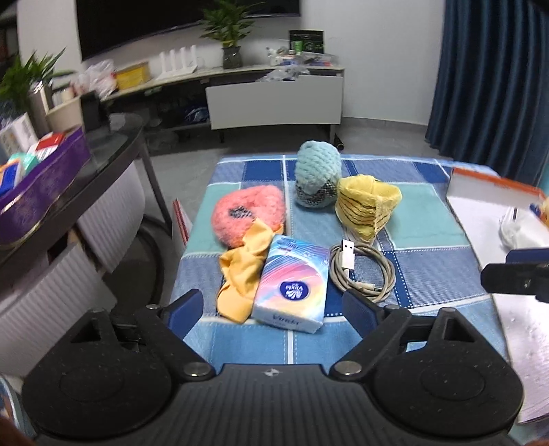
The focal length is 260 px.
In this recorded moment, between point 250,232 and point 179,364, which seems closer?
point 179,364

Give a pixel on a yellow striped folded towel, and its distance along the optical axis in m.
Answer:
[367,206], 0.229 m

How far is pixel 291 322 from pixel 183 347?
130 mm

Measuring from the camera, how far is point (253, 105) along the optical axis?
3.404ft

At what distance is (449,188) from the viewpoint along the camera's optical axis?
12.36 inches

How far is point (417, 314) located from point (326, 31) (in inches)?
62.88

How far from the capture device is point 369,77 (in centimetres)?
134.0

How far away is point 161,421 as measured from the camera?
0.039 meters

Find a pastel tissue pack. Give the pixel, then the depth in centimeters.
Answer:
(291, 285), 19.6 centimeters

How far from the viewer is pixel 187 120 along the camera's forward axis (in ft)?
3.992

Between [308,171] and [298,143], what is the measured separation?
1184 mm

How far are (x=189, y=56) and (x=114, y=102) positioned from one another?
1.673ft

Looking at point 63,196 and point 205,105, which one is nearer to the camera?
point 63,196

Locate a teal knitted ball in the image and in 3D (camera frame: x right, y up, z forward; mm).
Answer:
(317, 172), at (47, 69, 269)

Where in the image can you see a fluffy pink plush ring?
(248, 214)

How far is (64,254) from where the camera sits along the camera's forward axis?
11.16 inches

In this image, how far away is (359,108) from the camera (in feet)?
4.967

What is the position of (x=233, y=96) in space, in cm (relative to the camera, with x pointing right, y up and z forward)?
(-17.9, 61.0, 100.2)

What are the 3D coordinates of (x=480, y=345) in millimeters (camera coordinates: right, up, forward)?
(66, -35, 57)

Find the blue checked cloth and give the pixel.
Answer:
(429, 220)

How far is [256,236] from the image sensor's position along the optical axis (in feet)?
0.770

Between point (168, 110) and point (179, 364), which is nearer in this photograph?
point (179, 364)
